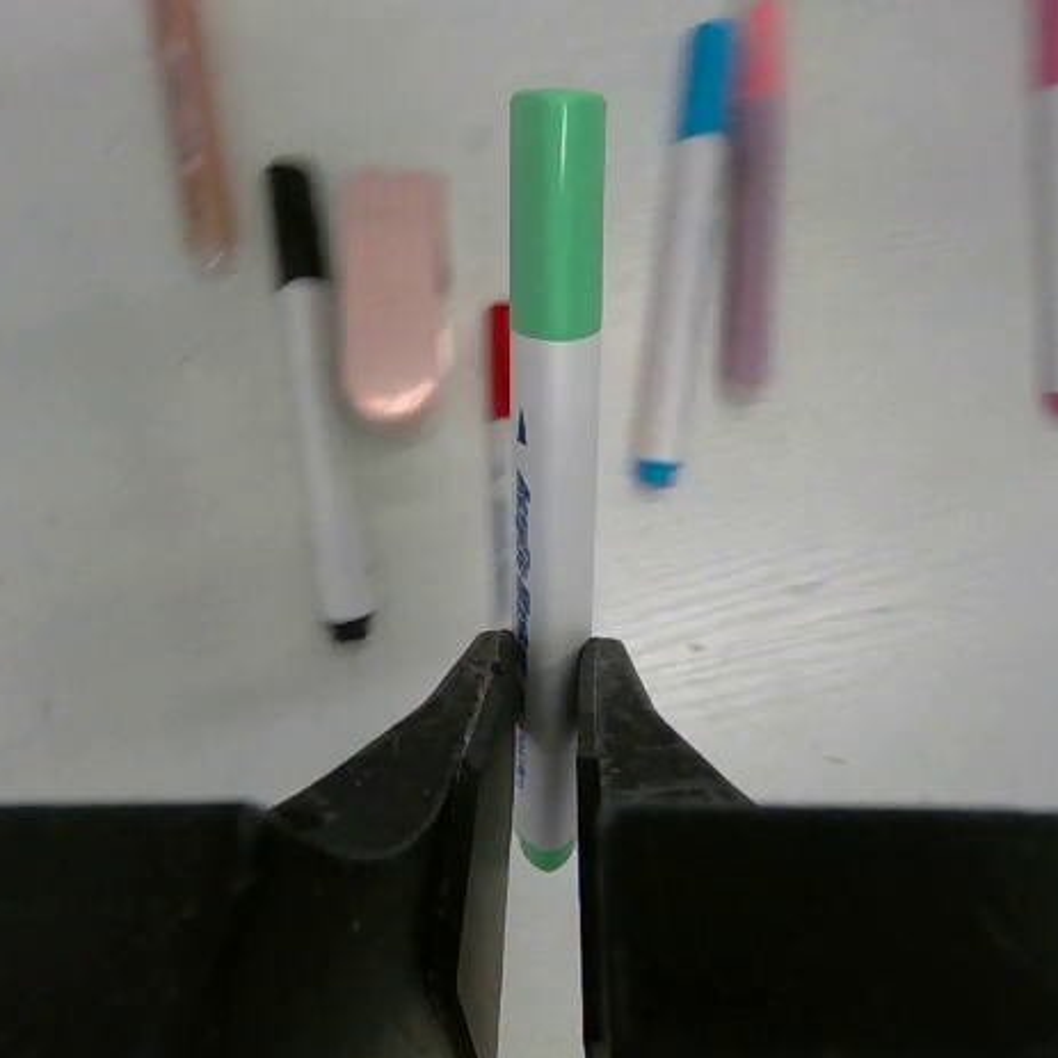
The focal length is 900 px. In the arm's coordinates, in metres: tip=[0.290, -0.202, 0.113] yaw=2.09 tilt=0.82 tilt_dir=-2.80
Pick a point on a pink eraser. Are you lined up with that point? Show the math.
Pink eraser: pixel (391, 211)
Where the gripper would land if lowered straight down: (553, 657)
Error right in the picture ≈ -0.027 m
Error up in the picture ≈ 0.092 m
Picture right, in the arm's axes = (cos(yaw), sin(yaw)) = (cos(2.09), sin(2.09)) = (-0.496, 0.868)
Picture up, in the arm's axes = (-sin(yaw), cos(yaw)) = (-0.868, -0.496)
Move = error right × picture right + error up × picture up = -0.027 × (-0.496, 0.868) + 0.092 × (-0.868, -0.496) = (-0.066, -0.069) m
Goal = tip + move = (0.290, -0.202) + (-0.066, -0.069) = (0.224, -0.271) m
Length of the move = √((-0.066)² + (-0.069)²) = 0.095 m
Lined up (within 0.02 m)? 0.095 ≥ 0.02, so no
